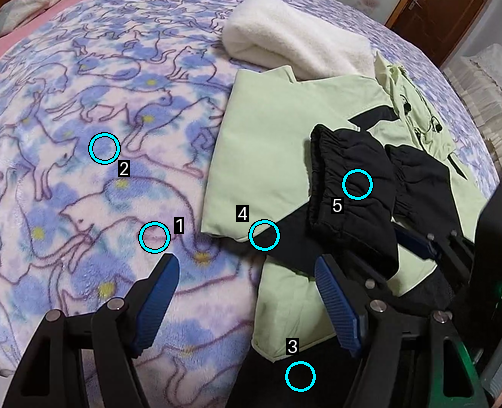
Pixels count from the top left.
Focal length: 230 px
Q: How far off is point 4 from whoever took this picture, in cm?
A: 17.2 cm.
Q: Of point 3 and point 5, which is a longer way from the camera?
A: Point 5.
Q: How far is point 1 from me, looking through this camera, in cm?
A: 16.7 cm.
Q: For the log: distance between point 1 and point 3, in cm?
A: 15.6 cm.
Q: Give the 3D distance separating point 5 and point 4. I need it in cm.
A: 9.1 cm.
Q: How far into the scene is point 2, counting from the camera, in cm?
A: 18.8 cm.
